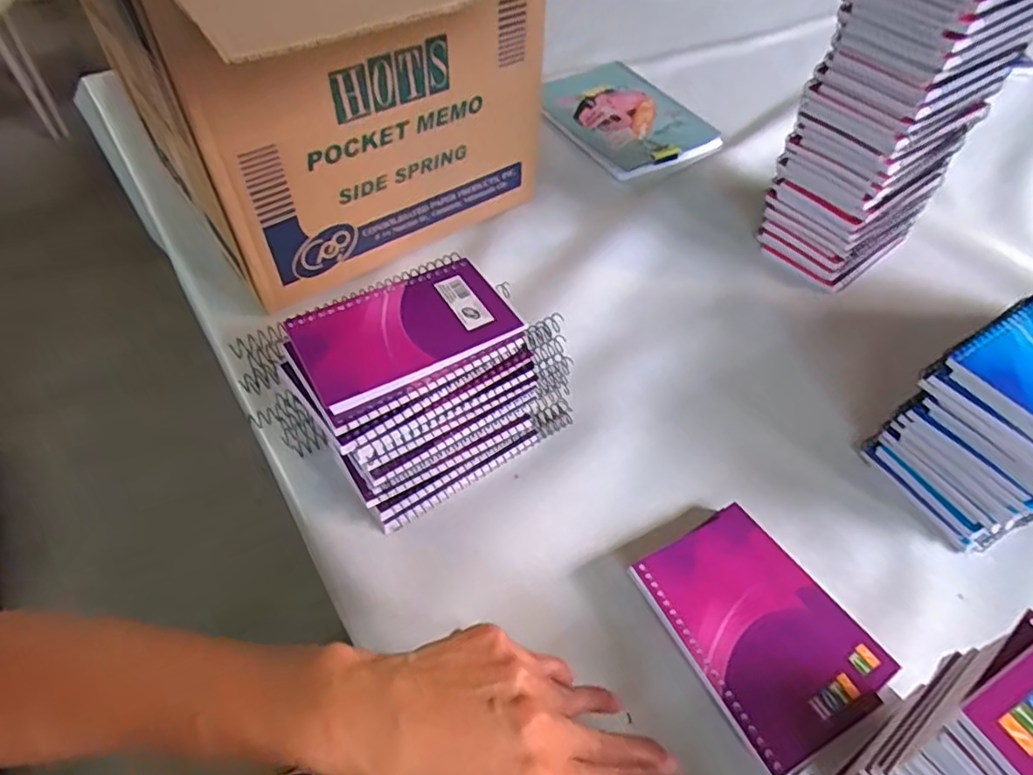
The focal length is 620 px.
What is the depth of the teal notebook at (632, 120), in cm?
76.4
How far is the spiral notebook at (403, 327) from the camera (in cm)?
39.2
